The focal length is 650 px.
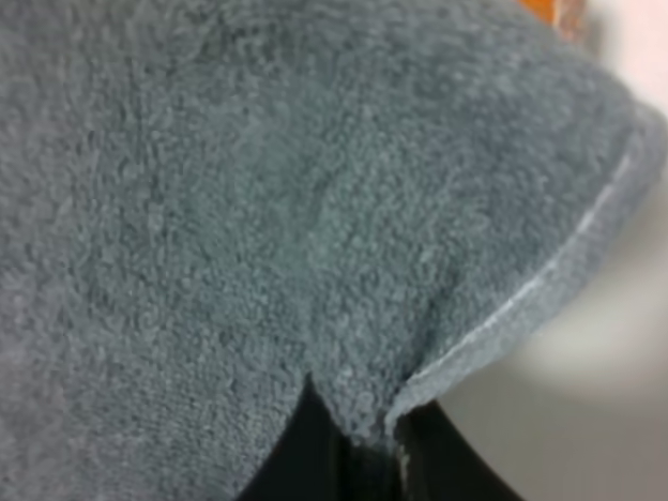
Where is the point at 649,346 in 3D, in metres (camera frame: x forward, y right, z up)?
(0.147, 0.071, -0.022)

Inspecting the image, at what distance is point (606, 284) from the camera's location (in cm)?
14.3

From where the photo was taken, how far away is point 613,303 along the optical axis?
0.14 metres

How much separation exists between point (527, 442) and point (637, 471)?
0.03m

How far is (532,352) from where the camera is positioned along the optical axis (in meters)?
0.15

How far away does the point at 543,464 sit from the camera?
159 mm

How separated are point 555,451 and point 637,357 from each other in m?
0.03

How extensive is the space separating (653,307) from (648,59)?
0.05 m

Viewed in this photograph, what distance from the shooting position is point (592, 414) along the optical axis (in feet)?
0.50

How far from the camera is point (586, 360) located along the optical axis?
0.15 meters

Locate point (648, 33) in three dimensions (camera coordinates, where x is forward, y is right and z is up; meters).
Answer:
(0.126, 0.060, 0.042)

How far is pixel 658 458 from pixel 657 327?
3.5cm

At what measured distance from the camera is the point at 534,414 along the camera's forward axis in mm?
154

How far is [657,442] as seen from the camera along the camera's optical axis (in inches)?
6.11

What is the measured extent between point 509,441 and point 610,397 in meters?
0.03

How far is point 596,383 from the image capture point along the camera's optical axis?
0.495 feet

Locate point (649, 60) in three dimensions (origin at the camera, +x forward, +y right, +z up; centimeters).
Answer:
(12.7, 6.1, 3.7)
